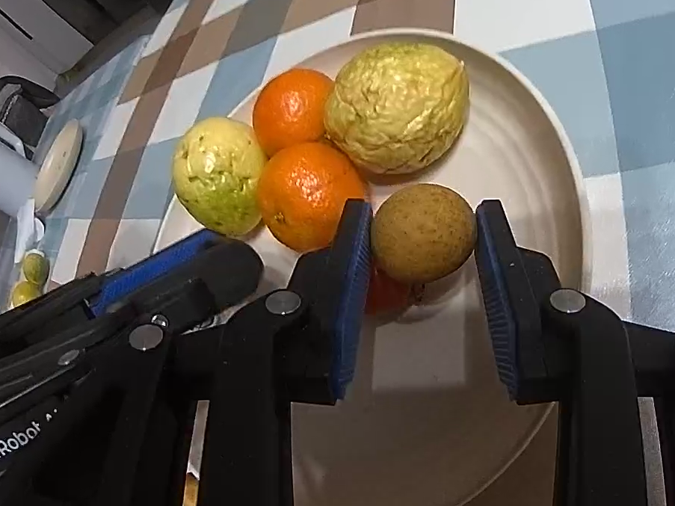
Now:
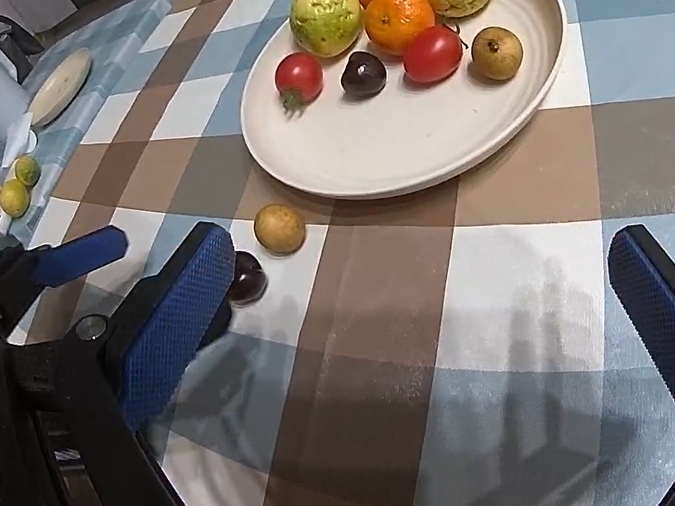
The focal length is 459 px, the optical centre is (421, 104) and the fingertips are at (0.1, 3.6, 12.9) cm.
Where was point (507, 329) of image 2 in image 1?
out of view
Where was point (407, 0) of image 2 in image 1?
[307, 180]
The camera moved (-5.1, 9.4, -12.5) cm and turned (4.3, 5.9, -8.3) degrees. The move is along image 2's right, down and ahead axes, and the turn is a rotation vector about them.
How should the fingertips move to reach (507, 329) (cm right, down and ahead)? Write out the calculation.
Match in image 1: out of view, so can't triangulate
Depth ≈ 17.1 cm
Right of the camera ≈ 3.5 cm
Down from the camera ≈ 9.3 cm
From the fingertips = (right, down, depth) - fingertips = (3.5, 9.3, 17.1) - (0.1, 3.6, 12.9) = (3.4, 5.7, 4.2) cm
If I closed now, would that point be between the fingertips? no
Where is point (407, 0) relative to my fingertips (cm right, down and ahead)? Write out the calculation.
Match in image 1: (307, 180)
Lens distortion: small
Corrected for the turn = (307, 180) rotated by (-4.3, -5.9, 8.3) degrees = (240, 197)
Disparity in y = 197 - 0 = 197 px
Pixels from centre = 197 - 104 = 93 px
Depth = (focal length × move down - pixels from centre × move ahead) / disparity = (459 × 9.4 - 93 × (-12.5)) / 197 = (4314.6 - (-1162.5)) / 197 = 5477.1 / 197 = 27.8 cm
Right of the camera = (x - centre x) × depth / focal length = (407 - 421) × 27.8 / 459 = -0.8 cm
Down from the camera = (y - centre y) × depth / focal length = (0 - 104) × 27.8 / 459 = -6.3 cm
From the fingertips = (right, down, depth) - fingertips = (-0.8, -6.3, 27.8) - (0.1, 3.6, 12.9) = (-0.9, -9.9, 14.9) cm
If I closed now, would that point be between the fingertips? no
